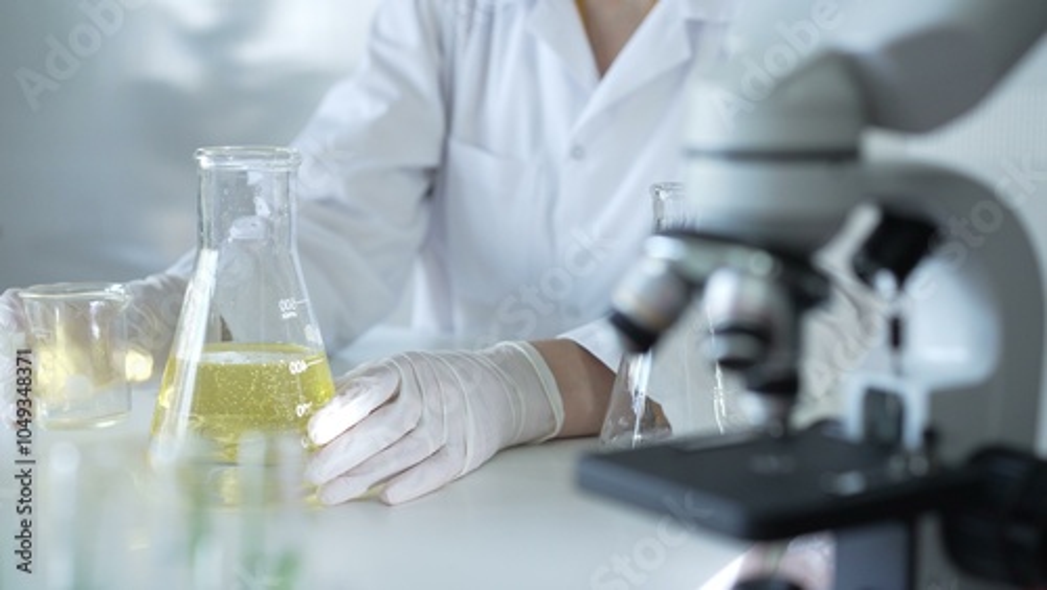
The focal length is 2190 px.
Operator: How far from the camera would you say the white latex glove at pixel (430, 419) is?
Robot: approximately 1.252m
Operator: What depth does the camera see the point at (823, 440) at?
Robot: approximately 0.908m
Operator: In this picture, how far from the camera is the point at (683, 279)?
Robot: approximately 0.870m
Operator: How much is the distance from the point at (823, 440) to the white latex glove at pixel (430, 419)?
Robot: approximately 0.388m
